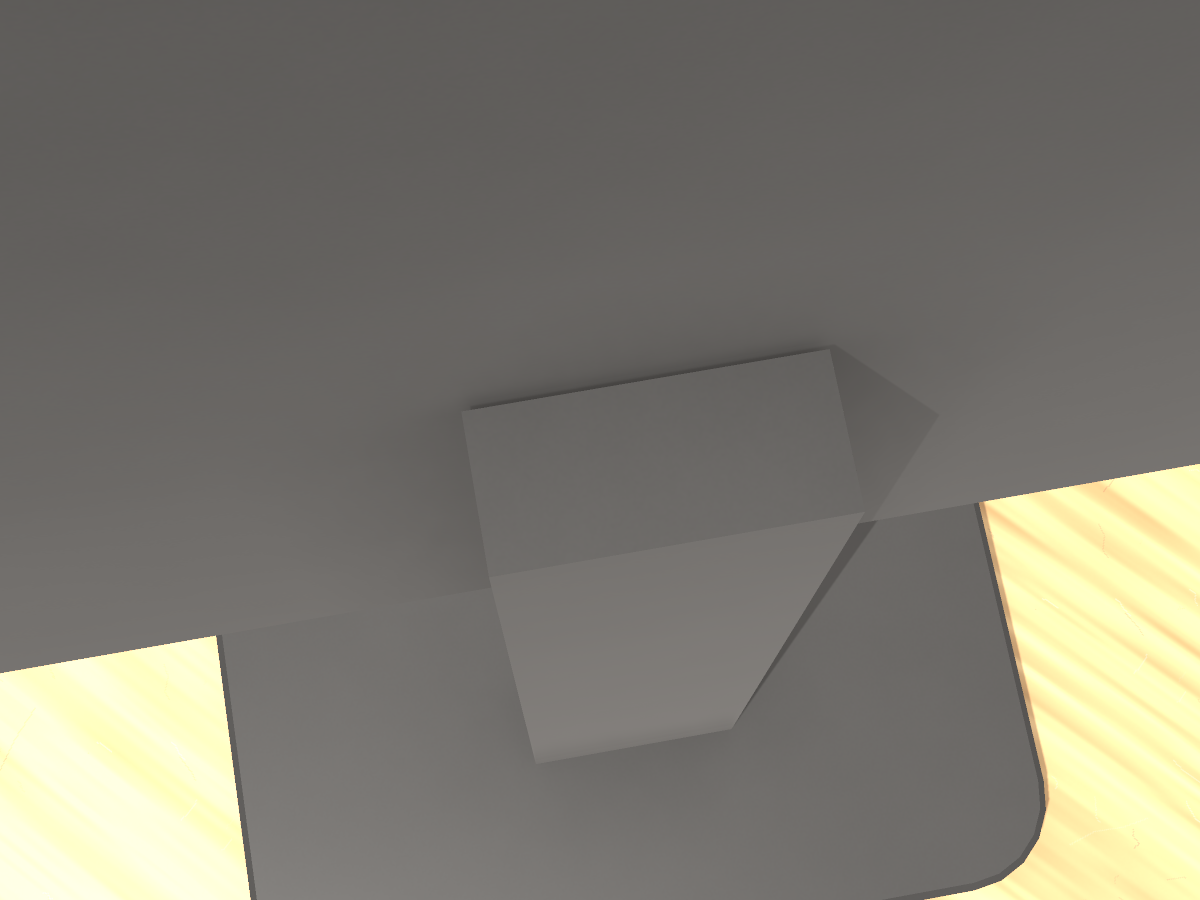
What's the depth of the surface at (1169, 549) in this frame?
(a) 3.4 inches
(b) 11.9 inches
(c) 22.4 inches
(d) 6.3 inches
c
Of the surface at (842, 365) and the surface at (293, 721), which lies nearer to the camera?
(a) the surface at (842, 365)
(b) the surface at (293, 721)
a
Find out if the surface at (596, 851) is farther than 11 inches from the camera
(a) No
(b) Yes
b
For the log: distance between the surface at (293, 721) and the surface at (842, 365)?
(a) 19.1 inches
(b) 55.8 inches
(c) 11.1 inches
(d) 32.6 inches
c
How far away from the viewer does the surface at (227, 279) sit?
(a) 2.3 inches
(b) 5.7 inches
(c) 3.6 inches
(d) 8.8 inches
d
Distance from the surface at (1169, 549) to the surface at (953, 613)?
(a) 5.8 inches
(b) 1.3 inches
(c) 2.7 inches
c
Range to the surface at (358, 804)?
(a) 9.9 inches
(b) 4.6 inches
(c) 21.2 inches
(d) 2.2 inches
c
